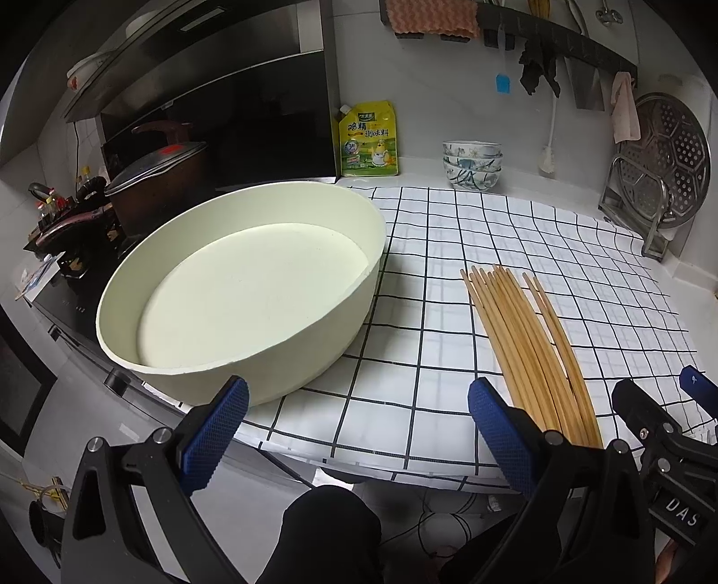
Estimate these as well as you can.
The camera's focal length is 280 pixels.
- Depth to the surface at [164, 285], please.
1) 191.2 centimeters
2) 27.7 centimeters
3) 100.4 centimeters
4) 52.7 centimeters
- 2)
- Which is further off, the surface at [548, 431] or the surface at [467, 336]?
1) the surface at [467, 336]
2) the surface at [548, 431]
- 1)
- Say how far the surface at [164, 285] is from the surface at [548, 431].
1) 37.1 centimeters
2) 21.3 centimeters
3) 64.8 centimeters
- 1)
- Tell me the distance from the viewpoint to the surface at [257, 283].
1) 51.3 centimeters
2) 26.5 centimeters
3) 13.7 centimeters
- 2)
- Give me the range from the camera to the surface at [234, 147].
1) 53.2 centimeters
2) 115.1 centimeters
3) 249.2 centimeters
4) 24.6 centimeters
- 1)
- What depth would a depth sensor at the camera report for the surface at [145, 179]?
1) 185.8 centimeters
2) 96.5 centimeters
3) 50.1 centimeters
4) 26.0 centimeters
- 4)
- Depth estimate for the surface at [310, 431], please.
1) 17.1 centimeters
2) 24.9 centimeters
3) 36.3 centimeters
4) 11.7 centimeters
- 1)
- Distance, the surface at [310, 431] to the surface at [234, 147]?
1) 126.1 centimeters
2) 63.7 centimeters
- 2)
